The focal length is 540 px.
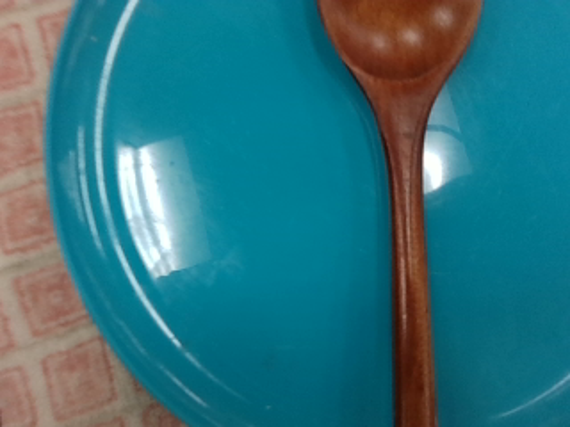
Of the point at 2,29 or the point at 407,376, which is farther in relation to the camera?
the point at 2,29

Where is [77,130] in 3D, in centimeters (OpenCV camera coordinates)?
(-5.5, -2.1, 14.0)

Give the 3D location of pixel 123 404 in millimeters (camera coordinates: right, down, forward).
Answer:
(-44, 50, 143)

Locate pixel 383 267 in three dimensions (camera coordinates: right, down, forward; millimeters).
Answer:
(23, 14, 139)

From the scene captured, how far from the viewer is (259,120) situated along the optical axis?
14.3 cm

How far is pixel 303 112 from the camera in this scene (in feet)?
0.47

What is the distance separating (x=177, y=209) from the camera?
5.55 inches

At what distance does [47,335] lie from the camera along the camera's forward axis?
0.15 m

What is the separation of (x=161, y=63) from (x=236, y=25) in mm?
22

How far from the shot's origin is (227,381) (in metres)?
0.14

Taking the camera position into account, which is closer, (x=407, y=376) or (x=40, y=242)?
(x=407, y=376)

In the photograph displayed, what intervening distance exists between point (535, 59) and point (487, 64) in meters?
0.01

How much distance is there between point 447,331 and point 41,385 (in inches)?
4.19

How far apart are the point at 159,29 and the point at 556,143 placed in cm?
10.8

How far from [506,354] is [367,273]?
40 millimetres

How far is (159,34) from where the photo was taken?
145mm

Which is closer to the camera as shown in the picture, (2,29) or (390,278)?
(390,278)

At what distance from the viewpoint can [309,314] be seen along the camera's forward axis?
0.14 meters

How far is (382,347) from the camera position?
0.14 m

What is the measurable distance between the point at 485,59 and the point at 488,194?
3.6 cm

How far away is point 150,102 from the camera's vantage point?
0.14m
